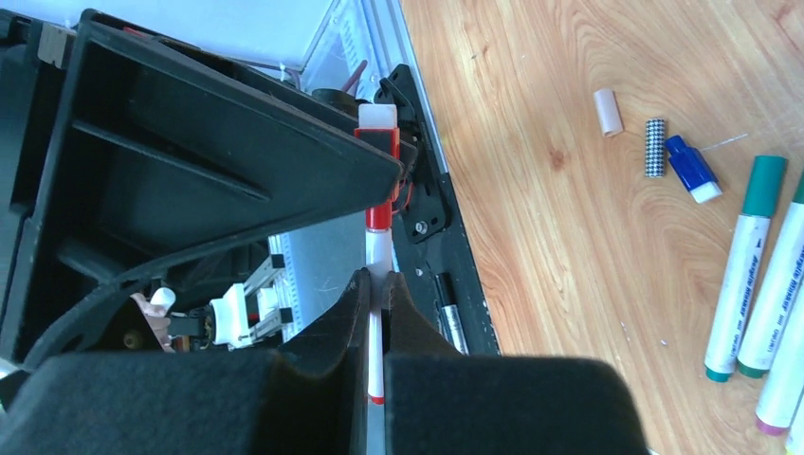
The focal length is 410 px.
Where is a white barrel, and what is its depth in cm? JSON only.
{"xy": [752, 225], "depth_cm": 20.7}
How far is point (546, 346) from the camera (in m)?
0.323
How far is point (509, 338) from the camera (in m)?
0.354
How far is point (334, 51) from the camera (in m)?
0.619
